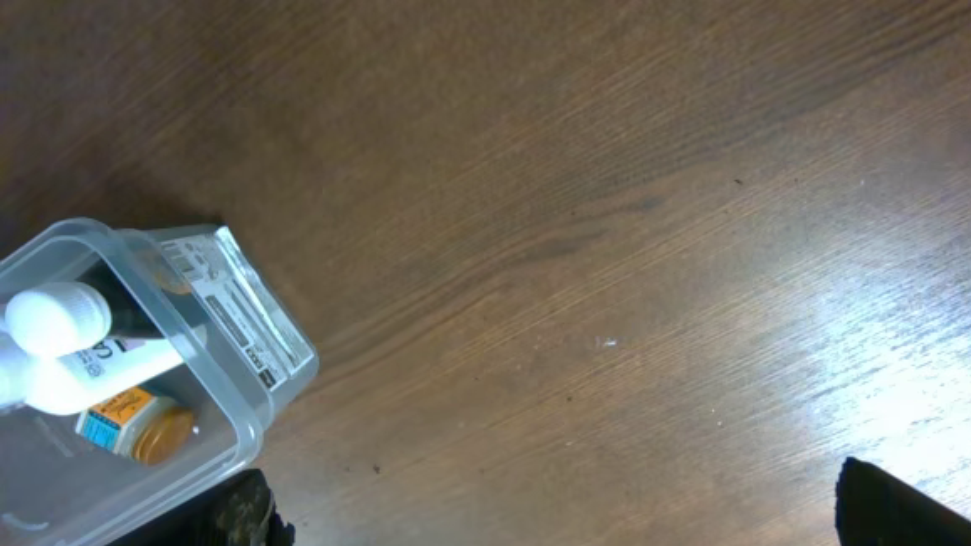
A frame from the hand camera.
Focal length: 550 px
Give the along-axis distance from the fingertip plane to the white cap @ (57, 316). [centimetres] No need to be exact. 13
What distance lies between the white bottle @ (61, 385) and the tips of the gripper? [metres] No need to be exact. 0.27
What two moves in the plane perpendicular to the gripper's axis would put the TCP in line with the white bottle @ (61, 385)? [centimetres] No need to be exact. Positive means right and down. (-22, 7)
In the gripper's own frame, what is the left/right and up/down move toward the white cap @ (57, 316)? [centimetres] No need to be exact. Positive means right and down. (-20, 3)
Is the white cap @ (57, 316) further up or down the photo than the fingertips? up
